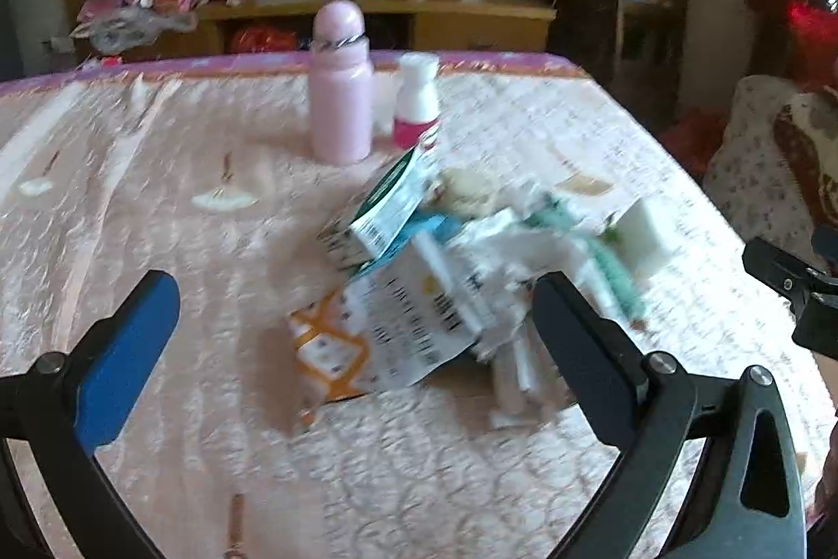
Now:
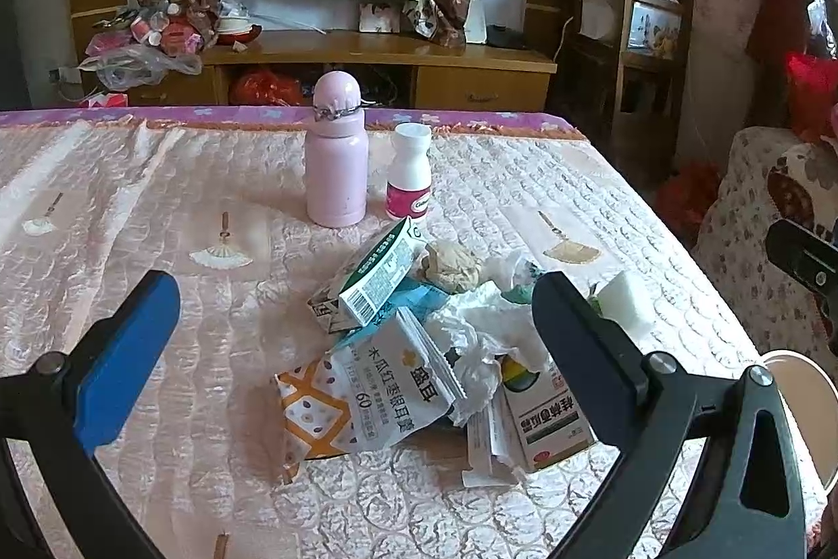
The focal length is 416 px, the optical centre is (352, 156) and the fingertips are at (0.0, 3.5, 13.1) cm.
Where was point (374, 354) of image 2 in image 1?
[392, 283]
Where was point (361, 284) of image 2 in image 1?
[372, 213]
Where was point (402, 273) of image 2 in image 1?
[414, 203]
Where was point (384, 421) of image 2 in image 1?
[407, 355]
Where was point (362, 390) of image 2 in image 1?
[380, 323]
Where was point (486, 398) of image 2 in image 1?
[512, 328]
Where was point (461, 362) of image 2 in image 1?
[485, 289]
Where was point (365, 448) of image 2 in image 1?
[387, 387]
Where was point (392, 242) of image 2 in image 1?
[403, 171]
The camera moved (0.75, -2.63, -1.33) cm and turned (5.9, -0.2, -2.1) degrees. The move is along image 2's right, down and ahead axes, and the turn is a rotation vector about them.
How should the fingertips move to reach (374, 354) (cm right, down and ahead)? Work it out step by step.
In image 1: (392, 283)
Lens distortion: too large to triangulate
Depth ≈ 25.3 cm
Right of the camera ≈ 1.4 cm
Down from the camera ≈ 13.1 cm
From the fingertips = (right, down, depth) - fingertips = (1.4, 13.1, 25.3) - (0.0, 3.5, 13.1) = (1.4, 9.6, 12.2) cm
Would closing now pinch that exact spot? no
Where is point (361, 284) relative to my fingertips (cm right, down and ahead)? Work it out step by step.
In image 1: (372, 213)
Lens distortion: too large to triangulate
Depth ≈ 31.3 cm
Right of the camera ≈ 0.6 cm
Down from the camera ≈ 10.0 cm
From the fingertips = (right, down, depth) - fingertips = (0.6, 10.0, 31.3) - (0.0, 3.5, 13.1) = (0.6, 6.5, 18.2) cm
Would closing now pinch that exact spot? no
